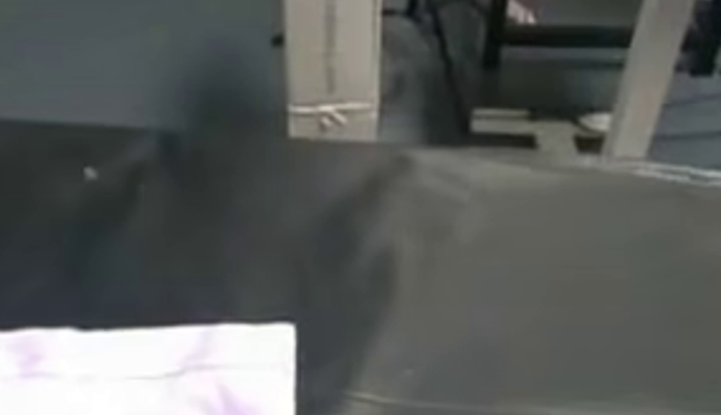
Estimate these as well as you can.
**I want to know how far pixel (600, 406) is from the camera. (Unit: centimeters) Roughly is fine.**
Around 25 cm

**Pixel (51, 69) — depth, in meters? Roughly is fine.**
Around 2.20 m

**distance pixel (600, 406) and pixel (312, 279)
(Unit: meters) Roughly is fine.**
Around 0.10 m

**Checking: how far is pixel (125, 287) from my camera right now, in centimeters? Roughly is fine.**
Around 29 cm

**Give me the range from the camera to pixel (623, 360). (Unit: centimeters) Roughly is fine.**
Around 27 cm

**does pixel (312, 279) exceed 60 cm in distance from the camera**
No

